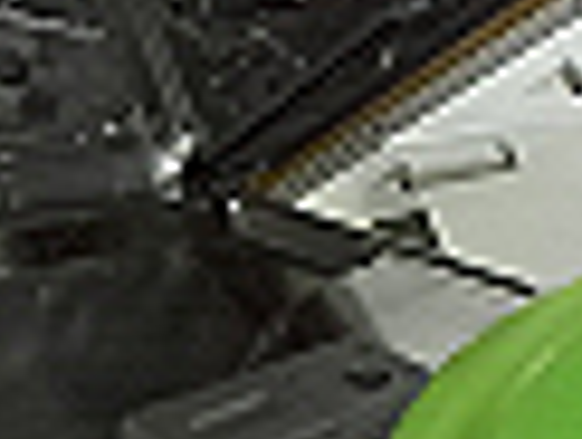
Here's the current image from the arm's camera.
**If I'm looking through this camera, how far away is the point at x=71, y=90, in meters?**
0.990 meters

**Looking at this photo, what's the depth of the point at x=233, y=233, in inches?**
36.2 inches

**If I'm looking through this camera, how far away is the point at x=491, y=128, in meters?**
1.012 meters

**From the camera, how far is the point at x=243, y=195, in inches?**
37.9 inches

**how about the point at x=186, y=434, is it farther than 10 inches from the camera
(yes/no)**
Yes

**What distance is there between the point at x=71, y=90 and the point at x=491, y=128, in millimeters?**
482 millimeters

